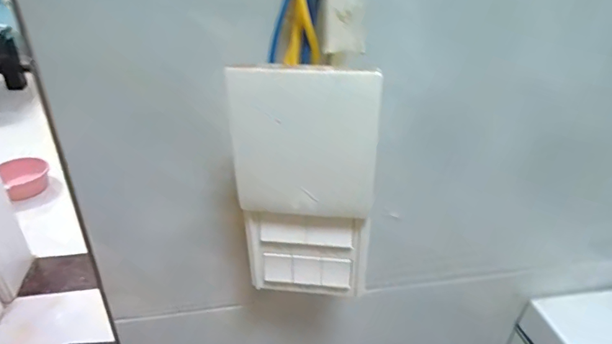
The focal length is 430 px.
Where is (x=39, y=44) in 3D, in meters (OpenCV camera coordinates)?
(-0.160, -0.077, 0.259)

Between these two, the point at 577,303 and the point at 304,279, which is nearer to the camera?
the point at 304,279

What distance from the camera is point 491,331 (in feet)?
1.801

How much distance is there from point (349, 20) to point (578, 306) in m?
0.452

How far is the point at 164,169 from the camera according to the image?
0.435m

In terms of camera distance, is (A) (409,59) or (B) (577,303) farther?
(B) (577,303)

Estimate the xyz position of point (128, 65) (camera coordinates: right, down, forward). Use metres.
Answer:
(-0.140, -0.084, 0.341)

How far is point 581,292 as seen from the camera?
510mm

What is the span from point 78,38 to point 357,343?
460 millimetres

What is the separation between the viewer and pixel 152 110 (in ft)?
1.270

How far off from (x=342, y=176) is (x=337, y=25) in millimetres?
88

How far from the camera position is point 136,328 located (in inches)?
17.62

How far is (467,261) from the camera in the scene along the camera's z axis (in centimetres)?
45.6

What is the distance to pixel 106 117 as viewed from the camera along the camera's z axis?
35.2 cm

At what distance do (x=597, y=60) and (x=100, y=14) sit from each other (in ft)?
1.274

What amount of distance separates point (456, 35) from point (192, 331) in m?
0.401

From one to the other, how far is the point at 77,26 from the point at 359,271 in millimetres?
252

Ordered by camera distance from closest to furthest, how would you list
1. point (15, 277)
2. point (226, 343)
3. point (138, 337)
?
1. point (138, 337)
2. point (226, 343)
3. point (15, 277)

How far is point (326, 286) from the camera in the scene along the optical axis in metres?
0.323

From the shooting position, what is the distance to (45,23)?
10.00 inches

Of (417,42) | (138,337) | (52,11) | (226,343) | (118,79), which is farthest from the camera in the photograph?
(226,343)

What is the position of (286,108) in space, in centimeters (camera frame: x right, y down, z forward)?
(-1.1, -3.5, 24.0)
